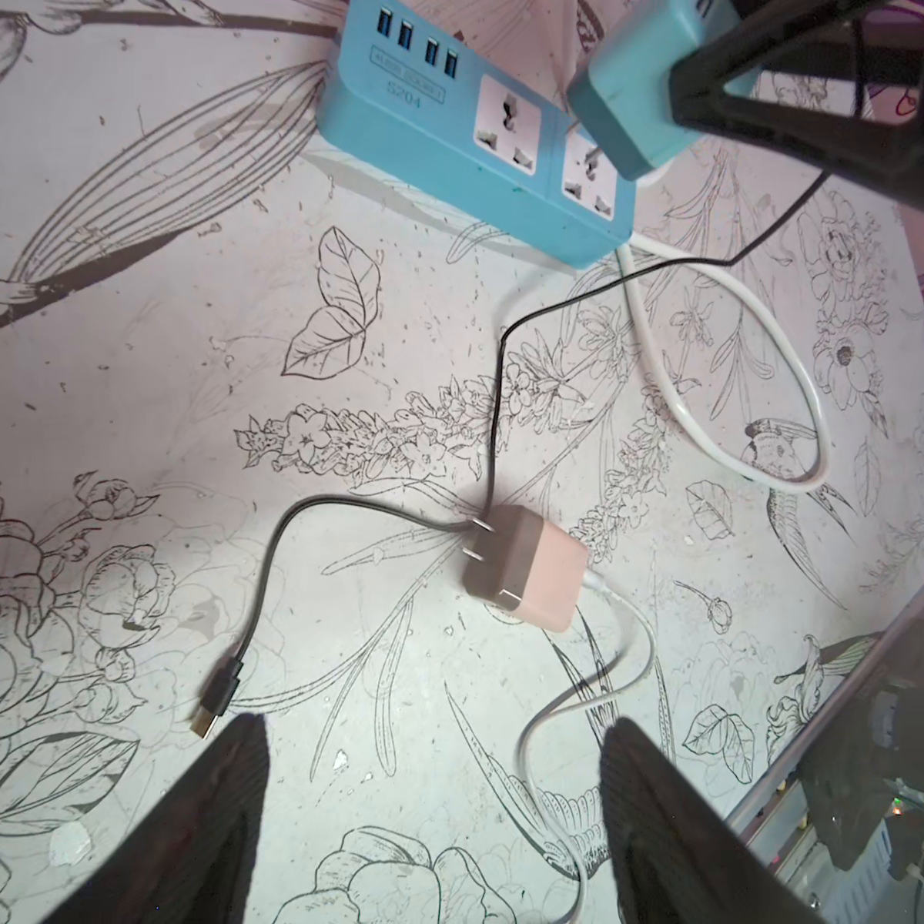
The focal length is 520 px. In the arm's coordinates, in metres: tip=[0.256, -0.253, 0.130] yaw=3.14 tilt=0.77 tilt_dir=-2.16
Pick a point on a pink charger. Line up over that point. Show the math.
Pink charger: pixel (522, 568)
Spot straight below the gripper: (291, 639)
Gap right in the picture ≈ 0.089 m
Gap up in the picture ≈ 0.023 m
Picture right, in the arm's axes = (cos(yaw), sin(yaw)) = (cos(3.14), sin(3.14)) = (-1.000, 0.002)
Picture up, in the arm's axes = (-sin(yaw), cos(yaw)) = (-0.002, -1.000)
Move = gap right · picture right + gap up · picture up = 0.089 · (-1.000, 0.002) + 0.023 · (-0.002, -1.000) = (-0.089, -0.023) m
Target = tip + move = (0.256, -0.253) + (-0.089, -0.023) = (0.167, -0.276) m
Length of the move = √((-0.089)² + (-0.023)²) = 0.092 m
Lined up to begin with (within 0.02 m)? 0.092 ≥ 0.02, so no
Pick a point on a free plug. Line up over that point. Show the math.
Free plug: pixel (214, 695)
Spot straight below the gripper: (291, 639)
Gap right in the picture ≈ -0.027 m
Gap up in the picture ≈ -0.014 m
Picture right, in the arm's axes = (cos(yaw), sin(yaw)) = (cos(3.14), sin(3.14)) = (-1.000, 0.002)
Picture up, in the arm's axes = (-sin(yaw), cos(yaw)) = (-0.002, -1.000)
Move = gap right · picture right + gap up · picture up = -0.027 · (-1.000, 0.002) + (-0.014) · (-0.002, -1.000) = (0.027, 0.014) m
Target = tip + move = (0.256, -0.253) + (0.027, 0.014) = (0.283, -0.239) m
Length of the move = √(0.027² + 0.014²) = 0.030 m
Lined up to begin with (within 0.02 m)? 0.030 ≥ 0.02, so no
